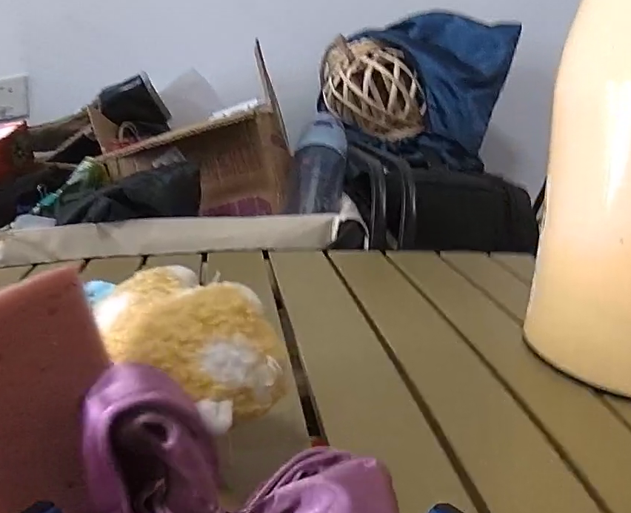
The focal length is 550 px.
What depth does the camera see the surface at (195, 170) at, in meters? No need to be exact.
0.62 m

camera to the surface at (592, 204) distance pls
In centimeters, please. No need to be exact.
30 cm

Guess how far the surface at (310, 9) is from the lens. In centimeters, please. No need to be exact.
103 cm

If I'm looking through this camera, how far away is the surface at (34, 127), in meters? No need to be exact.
0.90 m

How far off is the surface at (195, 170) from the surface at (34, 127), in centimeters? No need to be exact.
49 cm

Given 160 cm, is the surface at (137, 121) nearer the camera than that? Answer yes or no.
yes

